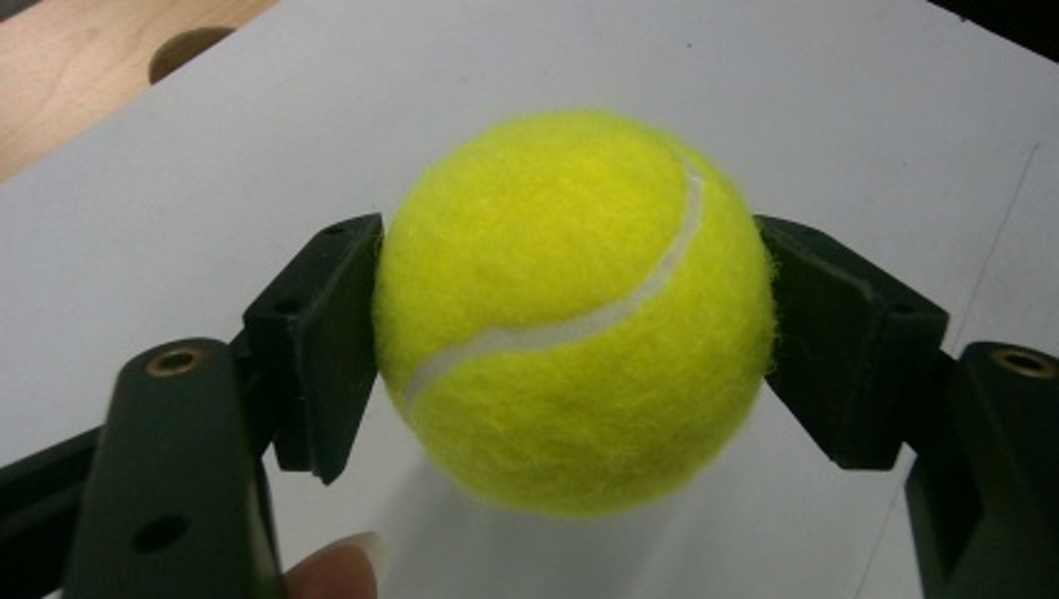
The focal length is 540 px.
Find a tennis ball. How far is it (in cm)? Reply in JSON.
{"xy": [573, 310], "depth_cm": 7.7}
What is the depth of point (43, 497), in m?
0.065
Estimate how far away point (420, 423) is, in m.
0.089
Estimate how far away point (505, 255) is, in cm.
8.0
